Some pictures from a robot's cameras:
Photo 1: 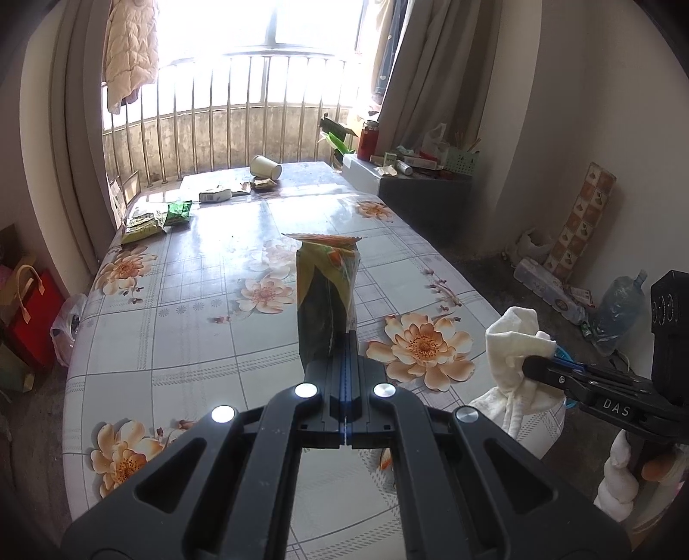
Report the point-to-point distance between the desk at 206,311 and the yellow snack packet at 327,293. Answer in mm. 240 millimeters.
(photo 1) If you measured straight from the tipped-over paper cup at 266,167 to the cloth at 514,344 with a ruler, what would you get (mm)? 761 millimeters.
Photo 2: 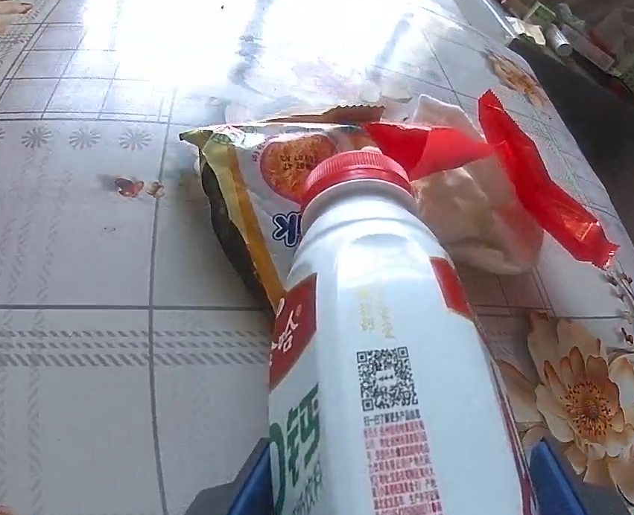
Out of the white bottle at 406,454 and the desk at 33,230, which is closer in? The white bottle.
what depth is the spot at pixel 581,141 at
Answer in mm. 1012 millimeters.
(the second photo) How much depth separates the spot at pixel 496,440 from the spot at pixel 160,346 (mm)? 55 millimeters.
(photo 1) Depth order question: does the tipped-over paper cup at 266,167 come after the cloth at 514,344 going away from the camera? Yes.
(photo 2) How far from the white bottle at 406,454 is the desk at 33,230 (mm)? 152 millimeters.
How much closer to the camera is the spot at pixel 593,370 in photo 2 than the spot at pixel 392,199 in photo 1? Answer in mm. 820 millimeters.
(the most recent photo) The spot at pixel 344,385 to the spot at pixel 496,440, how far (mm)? 36 millimeters.
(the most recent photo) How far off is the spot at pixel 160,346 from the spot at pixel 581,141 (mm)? 1173 millimeters.
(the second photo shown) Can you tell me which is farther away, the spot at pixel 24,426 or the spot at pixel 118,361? The spot at pixel 118,361.
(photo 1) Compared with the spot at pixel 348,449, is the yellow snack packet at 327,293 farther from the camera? No.
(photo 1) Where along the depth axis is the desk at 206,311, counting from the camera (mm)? 284 millimeters.
